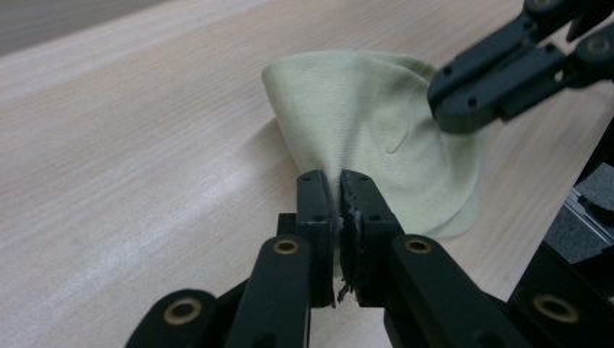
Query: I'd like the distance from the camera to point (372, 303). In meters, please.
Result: Roughly 0.070 m
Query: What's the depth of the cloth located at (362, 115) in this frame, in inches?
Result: Roughly 5.1 in
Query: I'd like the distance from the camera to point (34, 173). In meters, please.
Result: Roughly 0.110 m
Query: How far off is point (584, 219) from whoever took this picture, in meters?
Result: Roughly 1.258 m
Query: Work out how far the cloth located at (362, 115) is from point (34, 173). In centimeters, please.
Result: Roughly 12.3 cm
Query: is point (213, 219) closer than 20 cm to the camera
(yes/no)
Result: Yes
